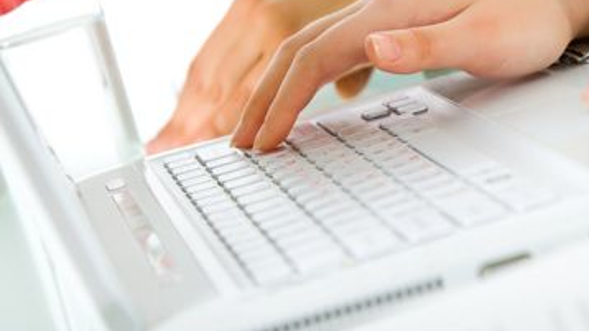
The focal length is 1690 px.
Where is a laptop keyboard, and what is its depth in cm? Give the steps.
Pixel: (347, 193)
Edge pixels: (193, 203), (548, 190)
Apparent size = √((548 - 193)² + (203 - 190)²) = 355 px
Physical size ≈ 17.0 cm
Depth = focal length · physical size / apparent size = 1690 · 17.0 / 355 = 80.9 cm
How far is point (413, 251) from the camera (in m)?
0.715
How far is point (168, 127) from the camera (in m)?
1.168
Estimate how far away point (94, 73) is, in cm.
105.4
